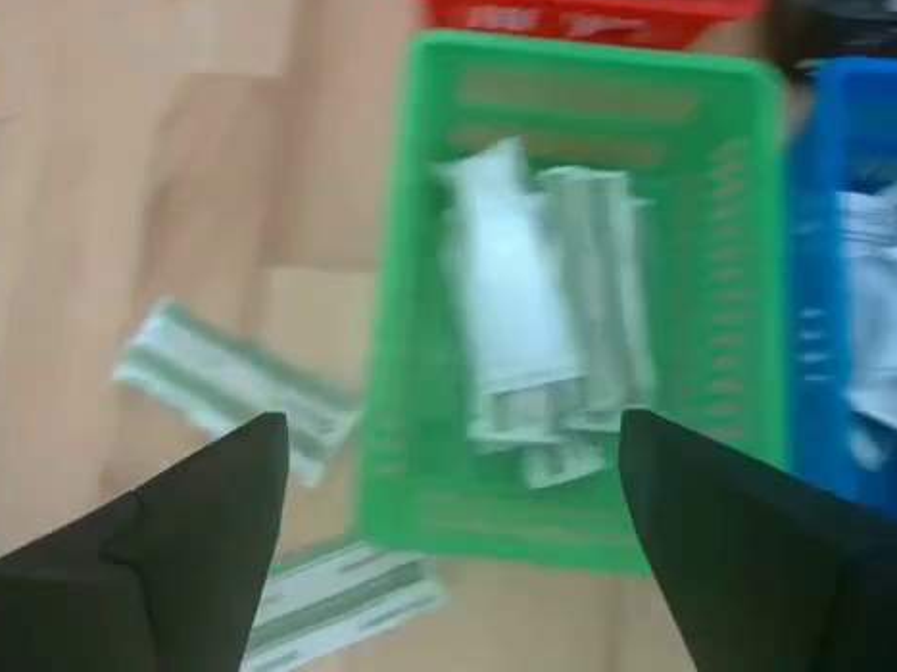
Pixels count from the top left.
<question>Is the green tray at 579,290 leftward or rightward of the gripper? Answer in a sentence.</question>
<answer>Relative to the gripper, the green tray at 579,290 is on the right.</answer>
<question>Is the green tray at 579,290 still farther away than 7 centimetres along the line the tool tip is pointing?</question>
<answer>yes</answer>
